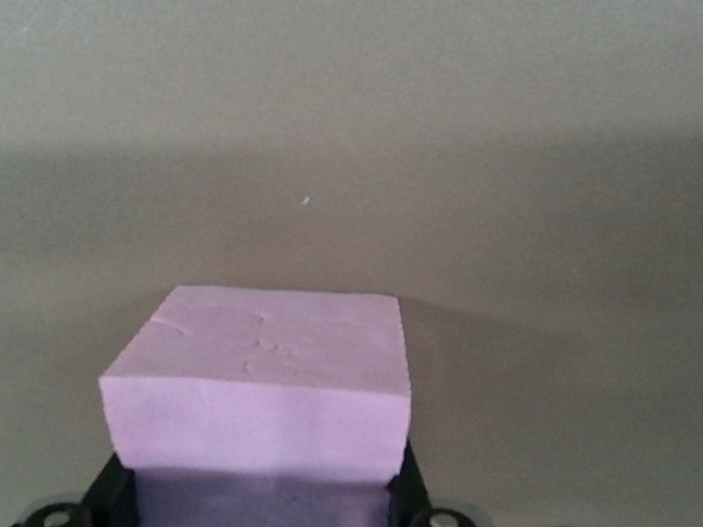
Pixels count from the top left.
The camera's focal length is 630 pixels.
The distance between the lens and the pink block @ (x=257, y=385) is 122 millimeters.
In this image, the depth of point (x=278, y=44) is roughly 152 millimeters.
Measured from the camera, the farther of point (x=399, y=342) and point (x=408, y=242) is point (x=408, y=242).
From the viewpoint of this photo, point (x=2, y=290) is 176 millimeters away.
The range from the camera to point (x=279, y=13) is 149 millimeters.
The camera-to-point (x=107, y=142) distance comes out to 160 millimeters.
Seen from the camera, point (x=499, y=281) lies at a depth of 173 millimeters.
